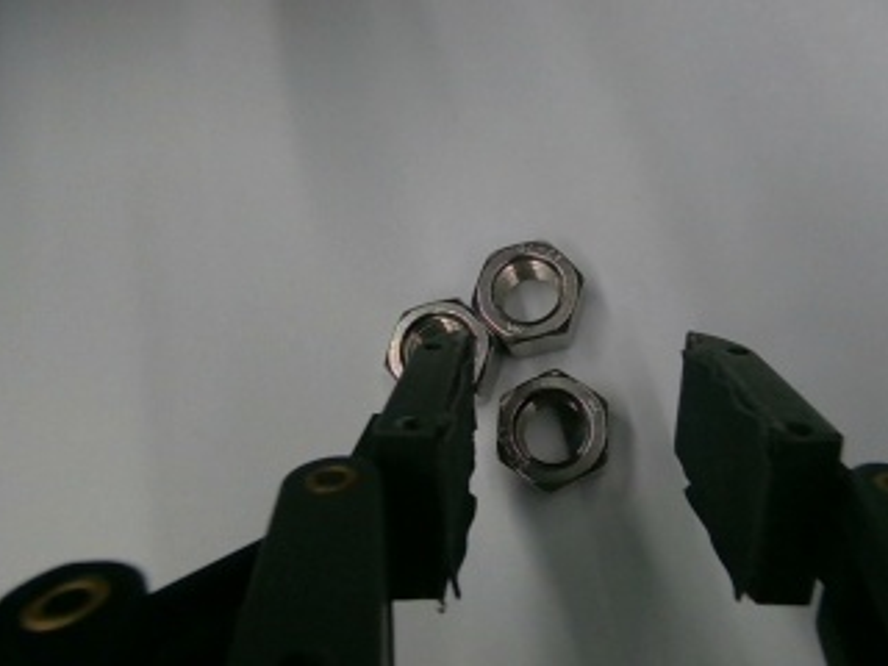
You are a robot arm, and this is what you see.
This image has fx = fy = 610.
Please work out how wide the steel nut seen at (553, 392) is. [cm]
2.1 centimeters
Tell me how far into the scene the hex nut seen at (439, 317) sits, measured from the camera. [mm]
127 millimeters
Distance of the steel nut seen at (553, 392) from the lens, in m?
0.121 meters
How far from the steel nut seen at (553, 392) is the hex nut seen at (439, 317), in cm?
2.9 centimeters
